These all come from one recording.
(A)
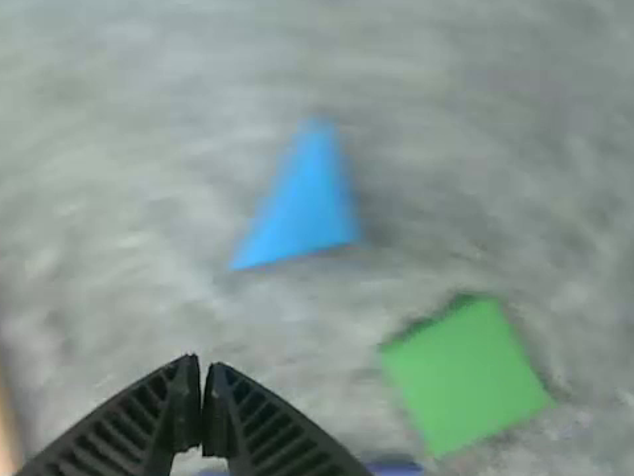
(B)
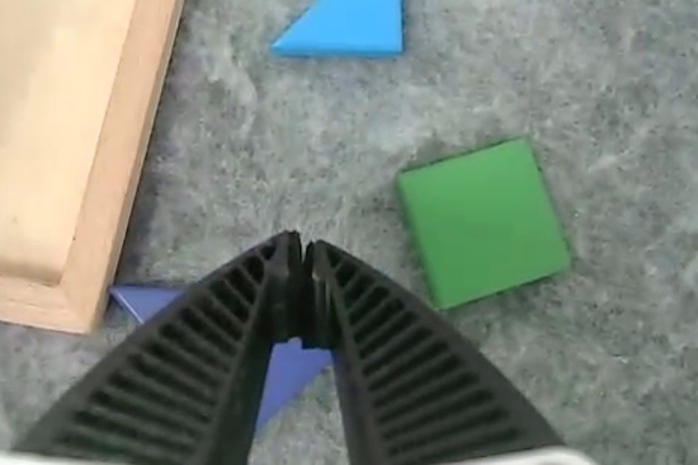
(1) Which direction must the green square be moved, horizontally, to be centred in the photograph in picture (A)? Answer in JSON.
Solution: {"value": "left"}
